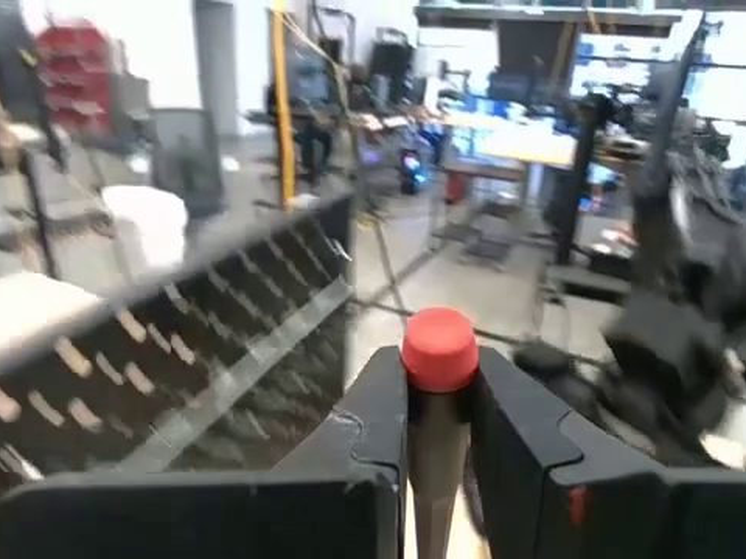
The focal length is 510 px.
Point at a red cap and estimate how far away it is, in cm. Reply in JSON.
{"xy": [442, 340], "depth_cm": 9.2}
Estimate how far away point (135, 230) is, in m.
2.73
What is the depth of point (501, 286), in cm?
359.3
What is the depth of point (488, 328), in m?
3.00
